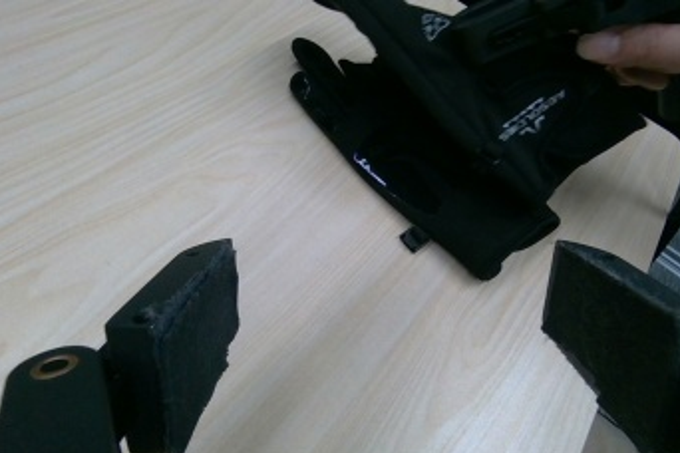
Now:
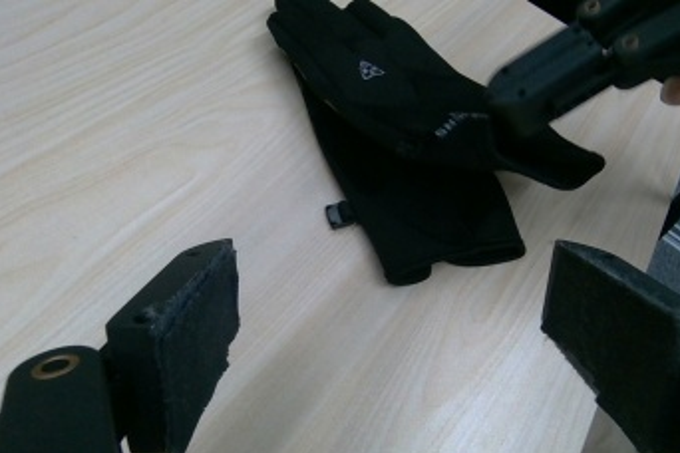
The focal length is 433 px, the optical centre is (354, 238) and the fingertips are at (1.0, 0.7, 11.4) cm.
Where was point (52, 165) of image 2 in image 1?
[88, 195]
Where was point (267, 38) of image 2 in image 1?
[284, 79]
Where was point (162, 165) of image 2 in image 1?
[187, 196]
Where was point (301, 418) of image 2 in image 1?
[312, 433]
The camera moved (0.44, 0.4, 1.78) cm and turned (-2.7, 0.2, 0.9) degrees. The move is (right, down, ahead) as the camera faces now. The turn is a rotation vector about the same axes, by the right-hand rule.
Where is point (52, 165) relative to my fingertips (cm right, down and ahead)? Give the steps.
Same point in image 1: (88, 195)
Lens distortion: small
With the camera's turn undone = (88, 195) rotated by (2.7, -0.2, -0.9) degrees = (84, 178)
Parallax in x = 84 - 52 = 32 px
Pixels from centre = 84 - 354 = -270 px
Depth = (focal length * move right - pixels from centre * move ahead) / parallax = (433 * 0.44 - (-270) * 1.78) / 32 = (190.52 - (-480.6)) / 32 = 671.12 / 32 = 21.0 cm
Right of the camera ~ -14.8 cm
Down from the camera ~ -3.6 cm
Offset = (right, down, depth) - fingertips = (-14.8, -3.6, 21.0) - (1.0, 0.7, 11.4) = (-15.8, -4.3, 9.6) cm
If I closed now, would that point be between the fingertips? no
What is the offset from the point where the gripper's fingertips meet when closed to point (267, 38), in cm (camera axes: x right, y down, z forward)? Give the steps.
Same point in image 1: (284, 79)
Lens distortion: small, but the point shifts too little to triangulate reliably
Estimated depth ~ 28.8 cm
Right of the camera = (x - centre x) * depth / focal length = (267 - 354) * 28.8 / 433 = -5.8 cm
Down from the camera = (y - centre y) * depth / focal length = (38 - 238) * 28.8 / 433 = -13.3 cm
Offset = (right, down, depth) - fingertips = (-5.8, -13.3, 28.8) - (1.0, 0.7, 11.4) = (-6.8, -14.0, 17.4) cm
If I closed now, would that point be between the fingertips? no
